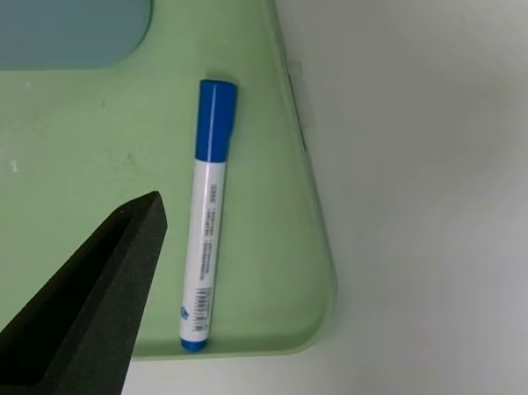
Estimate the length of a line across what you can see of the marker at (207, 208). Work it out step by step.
True size ≈ 14.4 cm
Edges: (195, 351), (219, 81)
Apparent size = √((219 − 195)² + (351 − 81)²) = 271 px
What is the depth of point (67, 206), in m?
0.341
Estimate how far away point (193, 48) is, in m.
0.283
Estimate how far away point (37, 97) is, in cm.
32.9
